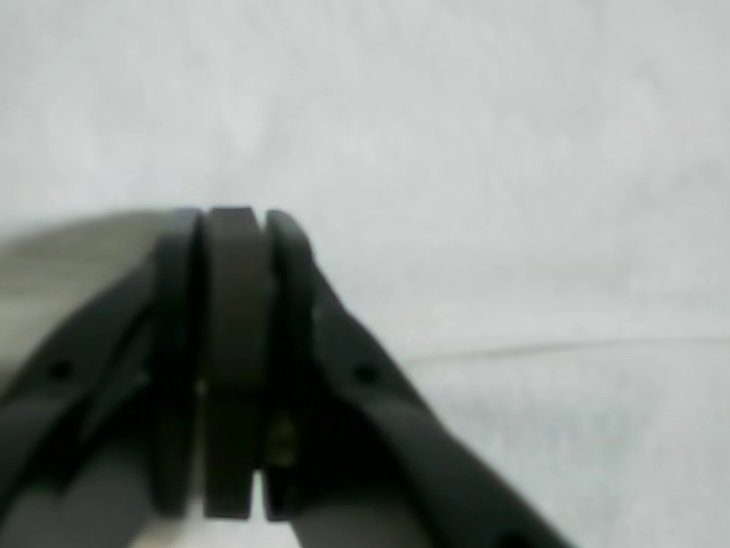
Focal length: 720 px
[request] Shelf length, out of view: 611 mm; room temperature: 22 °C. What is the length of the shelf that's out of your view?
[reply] The shelf is 611 mm long.
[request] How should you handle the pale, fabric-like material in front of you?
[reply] Pinch a fold gently and lift slowly.
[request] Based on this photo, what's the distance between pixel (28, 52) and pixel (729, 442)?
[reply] Approximately 15.7 cm.
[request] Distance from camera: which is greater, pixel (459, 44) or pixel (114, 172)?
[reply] Pixel (459, 44), it's more distant.
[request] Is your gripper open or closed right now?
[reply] The gripper looks closed, with its fingertips together.
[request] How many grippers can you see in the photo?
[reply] One gripper.
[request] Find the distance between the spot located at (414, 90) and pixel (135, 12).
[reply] Somewhere around 5.4 cm.
